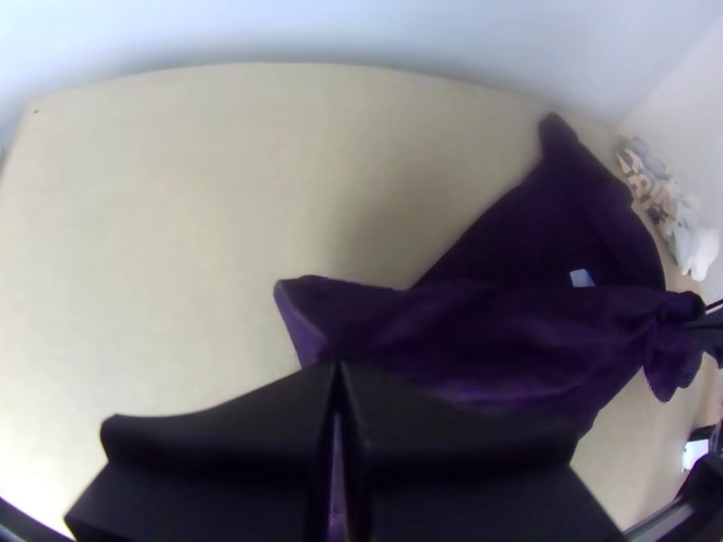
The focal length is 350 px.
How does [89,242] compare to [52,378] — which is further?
[89,242]

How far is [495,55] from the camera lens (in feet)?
1.898

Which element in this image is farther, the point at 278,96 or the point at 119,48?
the point at 119,48

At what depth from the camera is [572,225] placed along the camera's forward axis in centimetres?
37.1

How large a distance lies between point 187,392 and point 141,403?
0.037 m

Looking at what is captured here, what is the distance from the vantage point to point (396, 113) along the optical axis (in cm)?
36.9

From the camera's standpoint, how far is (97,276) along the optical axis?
0.216 metres

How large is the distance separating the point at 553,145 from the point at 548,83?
37.8 centimetres

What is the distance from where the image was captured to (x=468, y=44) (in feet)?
1.828

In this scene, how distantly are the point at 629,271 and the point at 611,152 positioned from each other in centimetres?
34.0

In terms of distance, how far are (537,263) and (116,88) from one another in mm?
508

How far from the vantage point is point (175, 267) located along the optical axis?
0.239 metres

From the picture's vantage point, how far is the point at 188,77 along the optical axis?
1.032 ft

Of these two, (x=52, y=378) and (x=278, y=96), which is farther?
(x=278, y=96)

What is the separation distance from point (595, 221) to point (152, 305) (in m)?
0.501

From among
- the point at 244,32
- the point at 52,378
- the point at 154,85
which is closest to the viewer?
the point at 52,378

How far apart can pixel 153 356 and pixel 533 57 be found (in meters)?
0.827

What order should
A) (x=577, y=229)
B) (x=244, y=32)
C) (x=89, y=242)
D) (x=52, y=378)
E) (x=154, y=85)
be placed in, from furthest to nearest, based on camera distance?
(x=244, y=32), (x=577, y=229), (x=154, y=85), (x=89, y=242), (x=52, y=378)

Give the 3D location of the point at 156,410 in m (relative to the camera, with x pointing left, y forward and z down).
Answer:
(0.142, 0.197, 0.098)

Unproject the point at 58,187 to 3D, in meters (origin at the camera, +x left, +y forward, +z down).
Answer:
(0.286, 0.229, -0.083)

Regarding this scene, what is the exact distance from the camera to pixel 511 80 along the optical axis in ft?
2.098

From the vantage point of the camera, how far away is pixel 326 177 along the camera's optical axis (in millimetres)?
308

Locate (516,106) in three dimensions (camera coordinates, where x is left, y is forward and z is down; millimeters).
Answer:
(-250, 467, -259)
